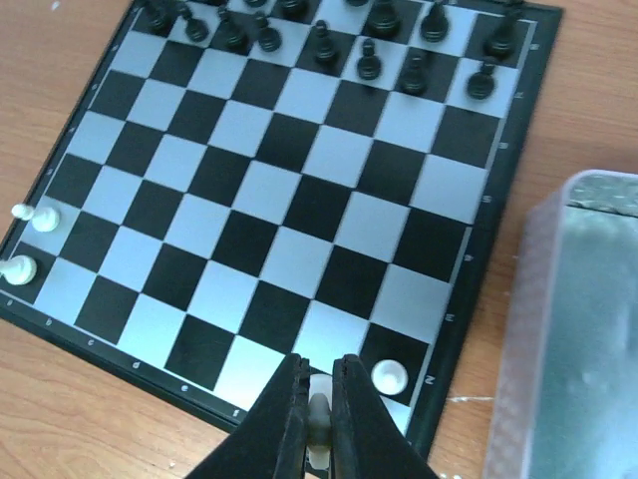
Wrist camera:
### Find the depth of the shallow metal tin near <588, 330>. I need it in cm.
19.2

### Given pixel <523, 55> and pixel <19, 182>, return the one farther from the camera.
pixel <19, 182>

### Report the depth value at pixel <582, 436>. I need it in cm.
18.2

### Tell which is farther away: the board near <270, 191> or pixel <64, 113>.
pixel <64, 113>

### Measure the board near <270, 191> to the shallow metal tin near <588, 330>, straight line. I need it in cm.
18.0

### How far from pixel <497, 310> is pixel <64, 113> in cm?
31.9

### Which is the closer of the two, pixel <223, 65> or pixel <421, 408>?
pixel <421, 408>

